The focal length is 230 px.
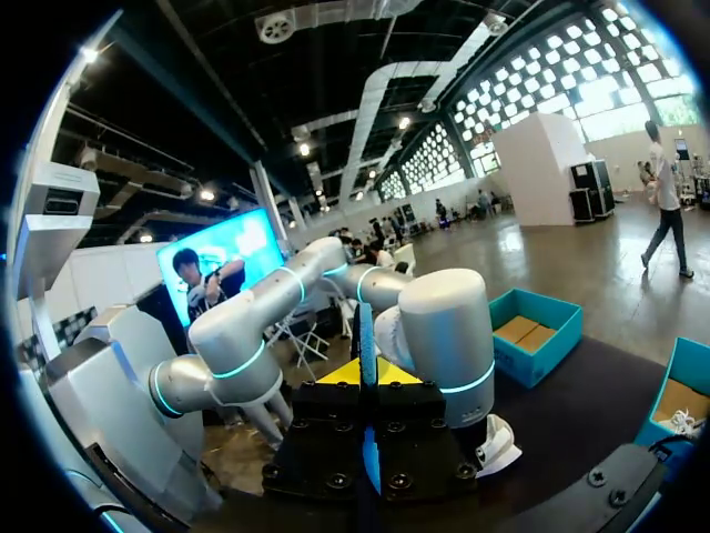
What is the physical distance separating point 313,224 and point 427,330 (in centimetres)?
784.5

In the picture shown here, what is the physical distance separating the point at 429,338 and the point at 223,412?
276.4 centimetres

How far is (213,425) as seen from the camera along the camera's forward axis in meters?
1.836

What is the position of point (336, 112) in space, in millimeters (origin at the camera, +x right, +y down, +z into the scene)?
(-927, -4365, 5244)

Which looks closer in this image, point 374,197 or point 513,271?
point 513,271

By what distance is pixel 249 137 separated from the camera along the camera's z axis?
4780 millimetres

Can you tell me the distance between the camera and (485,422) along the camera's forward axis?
25.2 cm

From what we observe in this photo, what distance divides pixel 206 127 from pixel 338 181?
5043 millimetres

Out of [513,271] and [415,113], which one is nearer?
[513,271]

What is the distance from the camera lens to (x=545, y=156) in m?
3.605

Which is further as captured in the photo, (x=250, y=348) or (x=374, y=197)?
(x=374, y=197)

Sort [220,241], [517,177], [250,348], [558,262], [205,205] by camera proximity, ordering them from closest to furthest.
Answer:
[250,348], [220,241], [558,262], [517,177], [205,205]

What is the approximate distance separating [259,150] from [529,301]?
696.1 cm

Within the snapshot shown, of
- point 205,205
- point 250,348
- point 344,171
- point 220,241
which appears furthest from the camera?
point 344,171

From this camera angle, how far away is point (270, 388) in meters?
0.349

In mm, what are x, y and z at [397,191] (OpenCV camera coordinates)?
(971, -2931, 8033)

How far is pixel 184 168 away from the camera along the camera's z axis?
3980 mm

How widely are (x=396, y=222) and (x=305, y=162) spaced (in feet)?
12.294

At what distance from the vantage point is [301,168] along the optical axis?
283.89 inches

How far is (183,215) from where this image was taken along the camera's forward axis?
4.760 m

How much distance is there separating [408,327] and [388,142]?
8694 millimetres

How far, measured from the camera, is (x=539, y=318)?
754mm

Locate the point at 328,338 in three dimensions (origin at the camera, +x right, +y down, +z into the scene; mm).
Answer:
(-643, 1001, 3464)
